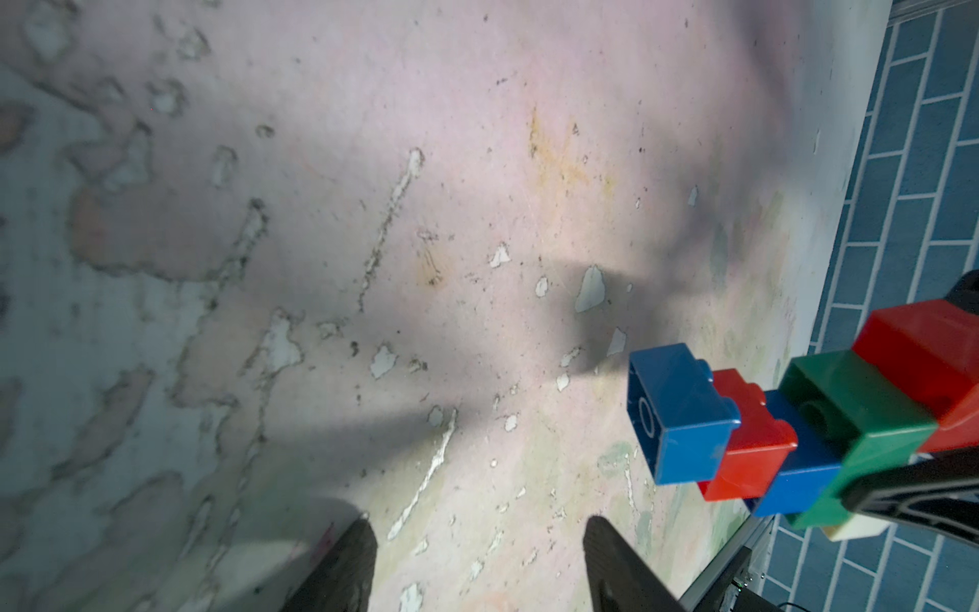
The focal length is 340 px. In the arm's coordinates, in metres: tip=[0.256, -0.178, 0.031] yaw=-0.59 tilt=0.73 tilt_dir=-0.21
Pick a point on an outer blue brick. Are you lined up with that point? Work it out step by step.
Outer blue brick: at (678, 412)
Where the gripper would land if lowered vertically: (440, 484)
Gap right in the picture ≈ 0.062 m
Gap up in the picture ≈ 0.021 m
Picture right, in the arm's axes = (cos(yaw), sin(yaw)) = (cos(-0.59), sin(-0.59)) = (0.831, -0.556)
Picture up, in the arm's axes = (-sin(yaw), cos(yaw)) = (0.556, 0.831)
Move = gap right · picture right + gap up · picture up = 0.062 · (0.831, -0.556) + 0.021 · (0.556, 0.831) = (0.063, -0.017) m
Target = tip + move = (0.256, -0.178) + (0.063, -0.017) = (0.319, -0.195) m
Length of the move = √(0.063² + (-0.017)²) = 0.065 m
Lined up (within 0.02 m)? 0.065 ≥ 0.02, so no
